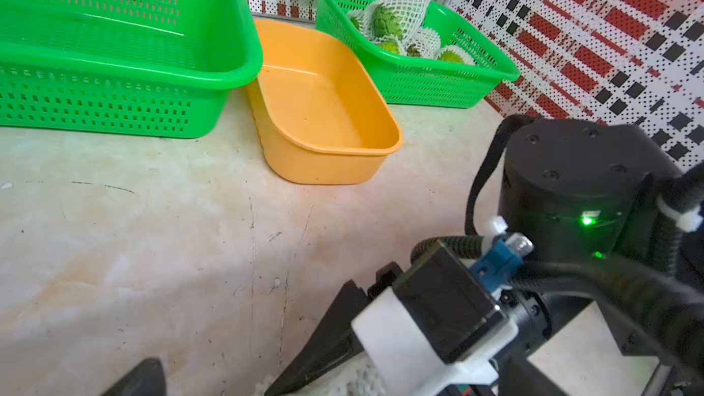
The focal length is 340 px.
Operator: Fingertips to the orange tub seen at [330, 133], what's the distance?
(A) 12 centimetres (B) 38 centimetres (C) 21 centimetres (D) 7 centimetres
Robot: (B)
